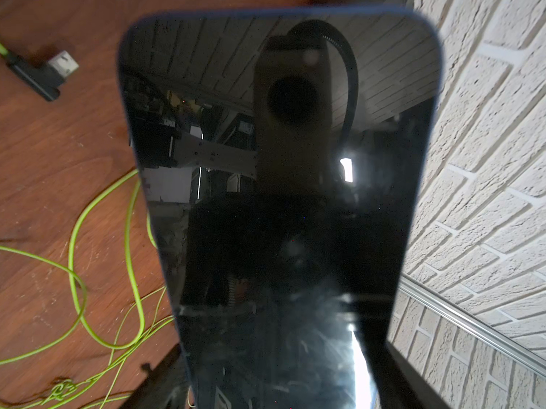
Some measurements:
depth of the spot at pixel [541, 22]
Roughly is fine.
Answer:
25 cm, roughly.
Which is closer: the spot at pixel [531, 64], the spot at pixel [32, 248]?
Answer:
the spot at pixel [32, 248]
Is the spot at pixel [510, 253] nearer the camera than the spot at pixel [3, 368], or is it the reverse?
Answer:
That would be the spot at pixel [3, 368].
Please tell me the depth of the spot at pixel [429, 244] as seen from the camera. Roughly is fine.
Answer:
Roughly 57 cm.
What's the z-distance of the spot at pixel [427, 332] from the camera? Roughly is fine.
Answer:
It's 65 cm away.
